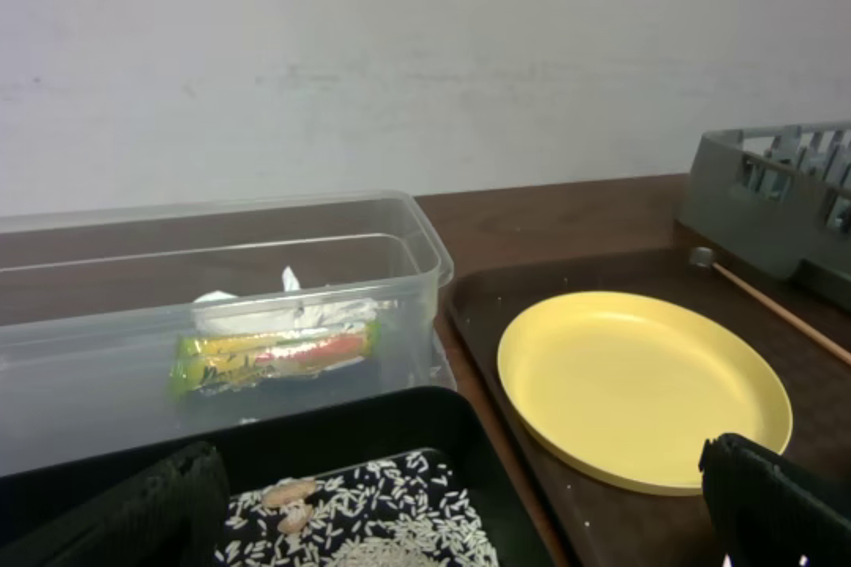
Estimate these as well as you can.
**How far left or right should I steer the arm to line up with the crinkly green-and-orange wrapper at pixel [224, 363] in centimetres?**
11.9 cm to the left.

**How far must you still advance to be level with the crinkly green-and-orange wrapper in centimetres?**
14.3 cm ahead.

